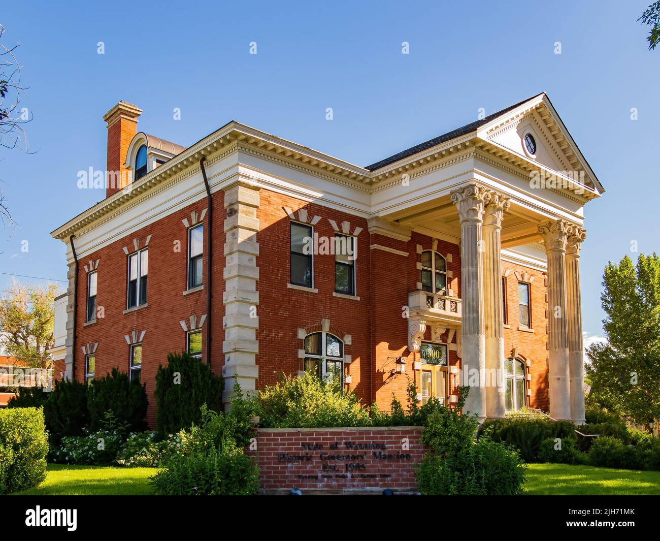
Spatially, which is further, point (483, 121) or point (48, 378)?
point (48, 378)

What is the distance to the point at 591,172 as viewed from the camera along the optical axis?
2848cm

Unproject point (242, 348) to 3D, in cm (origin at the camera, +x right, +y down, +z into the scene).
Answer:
(-268, 238, 2108)

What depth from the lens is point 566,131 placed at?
2702 cm

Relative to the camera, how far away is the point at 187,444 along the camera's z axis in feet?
45.7

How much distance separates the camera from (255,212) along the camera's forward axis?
22.5m

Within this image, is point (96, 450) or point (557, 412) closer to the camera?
point (96, 450)

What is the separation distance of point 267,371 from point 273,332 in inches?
50.7

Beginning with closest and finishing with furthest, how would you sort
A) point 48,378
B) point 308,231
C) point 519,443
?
point 519,443 → point 308,231 → point 48,378

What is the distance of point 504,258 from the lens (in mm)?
32562

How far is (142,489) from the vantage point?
13.9 m

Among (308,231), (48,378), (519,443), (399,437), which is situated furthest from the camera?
(48,378)

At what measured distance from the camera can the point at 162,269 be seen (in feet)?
85.4

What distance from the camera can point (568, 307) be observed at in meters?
27.2

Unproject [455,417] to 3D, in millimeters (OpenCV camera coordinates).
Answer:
(2561, 2990, 14031)

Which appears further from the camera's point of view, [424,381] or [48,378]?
[48,378]

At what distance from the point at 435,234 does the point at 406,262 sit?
2.27 m

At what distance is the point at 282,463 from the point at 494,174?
13.7 m

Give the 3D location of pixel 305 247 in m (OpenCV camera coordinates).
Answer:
(-0.86, -0.82, 24.08)

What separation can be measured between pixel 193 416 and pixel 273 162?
8.71 metres

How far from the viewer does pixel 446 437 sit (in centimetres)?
1364

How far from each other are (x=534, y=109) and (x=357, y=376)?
39.2 ft
